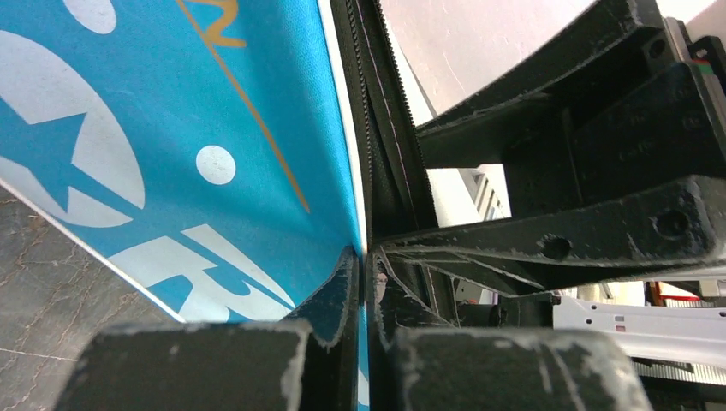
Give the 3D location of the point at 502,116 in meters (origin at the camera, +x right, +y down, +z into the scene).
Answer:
(0.054, -0.037, 0.150)

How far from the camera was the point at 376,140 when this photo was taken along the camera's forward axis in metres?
0.14

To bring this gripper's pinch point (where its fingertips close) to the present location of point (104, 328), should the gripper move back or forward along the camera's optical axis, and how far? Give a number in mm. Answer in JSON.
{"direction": "forward", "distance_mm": 86}

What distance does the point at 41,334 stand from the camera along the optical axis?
213 mm

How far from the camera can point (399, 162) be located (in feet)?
0.48

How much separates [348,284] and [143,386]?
2.78 inches

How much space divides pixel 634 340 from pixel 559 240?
1.200ft

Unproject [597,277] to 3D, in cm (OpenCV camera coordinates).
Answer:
(8.3, 2.6, 13.4)

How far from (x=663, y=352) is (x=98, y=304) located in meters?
0.50

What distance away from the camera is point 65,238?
0.748 ft

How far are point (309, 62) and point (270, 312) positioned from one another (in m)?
0.15

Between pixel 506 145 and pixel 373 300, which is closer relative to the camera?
pixel 373 300

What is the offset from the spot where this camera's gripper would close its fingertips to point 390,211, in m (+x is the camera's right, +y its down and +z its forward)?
(0.011, -0.017, 0.004)

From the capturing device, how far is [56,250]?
0.22 metres

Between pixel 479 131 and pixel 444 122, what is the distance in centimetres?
1.6

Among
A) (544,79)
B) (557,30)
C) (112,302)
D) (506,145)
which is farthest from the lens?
(557,30)

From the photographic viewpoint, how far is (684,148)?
0.11 meters

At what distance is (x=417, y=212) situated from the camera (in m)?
0.16

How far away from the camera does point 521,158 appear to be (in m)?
0.18

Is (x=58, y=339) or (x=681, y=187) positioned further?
(x=58, y=339)

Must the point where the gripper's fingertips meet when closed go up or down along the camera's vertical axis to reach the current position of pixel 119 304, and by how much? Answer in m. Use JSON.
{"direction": "down", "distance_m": 0.046}

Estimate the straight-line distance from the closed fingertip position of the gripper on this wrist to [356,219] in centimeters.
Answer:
2.3

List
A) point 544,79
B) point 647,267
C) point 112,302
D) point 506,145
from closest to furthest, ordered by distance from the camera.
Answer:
point 647,267 < point 544,79 < point 506,145 < point 112,302

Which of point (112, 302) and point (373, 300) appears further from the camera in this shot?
point (112, 302)

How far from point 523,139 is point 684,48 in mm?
64

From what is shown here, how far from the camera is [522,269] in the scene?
0.16 meters

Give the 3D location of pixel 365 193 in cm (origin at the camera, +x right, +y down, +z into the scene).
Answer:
(-0.1, -0.5, 12.6)
